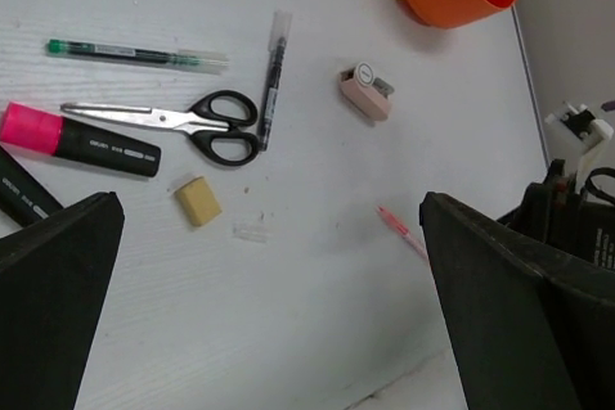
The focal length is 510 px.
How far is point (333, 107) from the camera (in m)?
0.51
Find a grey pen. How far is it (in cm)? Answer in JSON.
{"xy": [282, 18], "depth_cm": 48.3}
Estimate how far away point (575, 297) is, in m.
0.07
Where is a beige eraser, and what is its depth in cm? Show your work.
Pixel: (197, 198)
Endpoints: (188, 184), (209, 220)
Size in pixels = sqrt((209 - 188)^2 + (220 - 184)^2) = 42 px
Actual size: about 3.2 cm
Distance from the camera = focal length * actual size / size in pixels = 510 * 3.2 / 42 = 38.9 cm
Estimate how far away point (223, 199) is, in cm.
40.7
